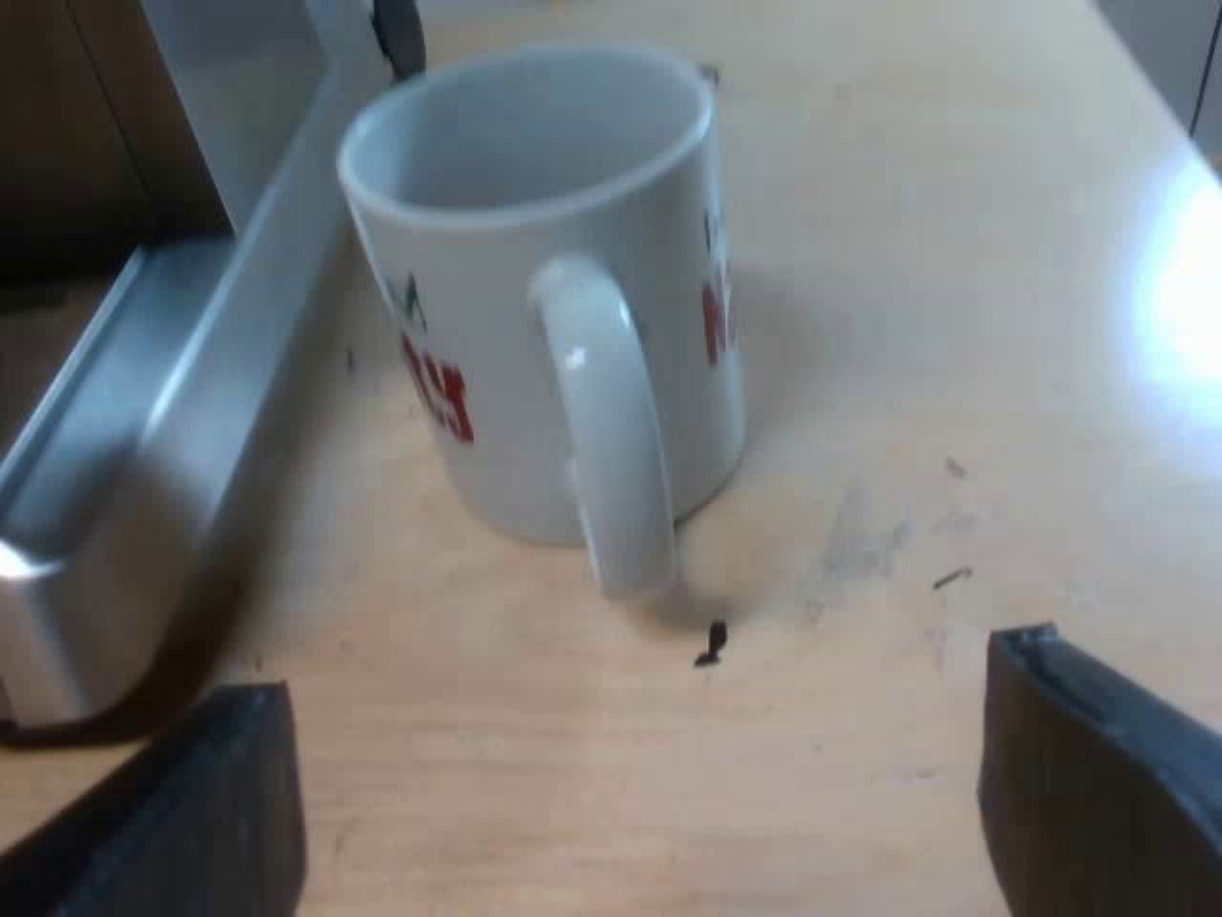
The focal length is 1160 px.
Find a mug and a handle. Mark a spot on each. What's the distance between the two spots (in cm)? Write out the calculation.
Mug: at (554, 287), depth ~ 22.6 cm
Handle: at (615, 430), depth ~ 21.3 cm
Offset across the image ~ 3.1 cm
Depth offset = 22.6 - 21.3 = 1.3 cm
Distance = sqrt(offset across the image**2 + depth offset**2) = sqrt(3.1**2 + 1.3**2) = 3.4 cm
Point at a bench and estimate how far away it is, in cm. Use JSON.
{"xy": [993, 287], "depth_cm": 34.1}
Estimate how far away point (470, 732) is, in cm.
24.9
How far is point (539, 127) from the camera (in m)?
0.287
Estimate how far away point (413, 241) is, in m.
0.230
